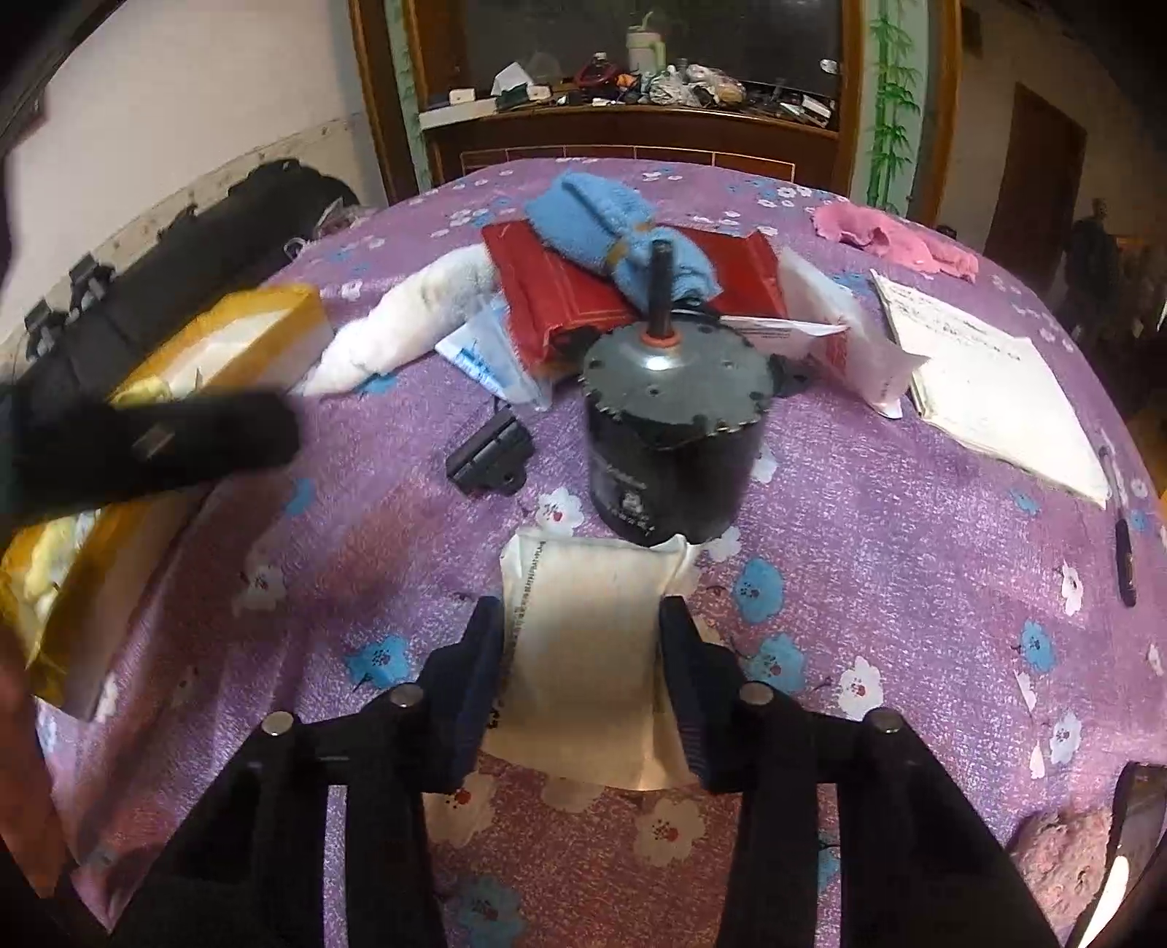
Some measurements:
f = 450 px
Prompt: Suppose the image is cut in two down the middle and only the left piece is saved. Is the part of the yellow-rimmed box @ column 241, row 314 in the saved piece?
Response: yes

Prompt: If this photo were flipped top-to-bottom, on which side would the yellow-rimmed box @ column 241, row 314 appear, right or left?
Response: left

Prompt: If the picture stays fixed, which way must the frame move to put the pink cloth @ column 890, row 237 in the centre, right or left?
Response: right

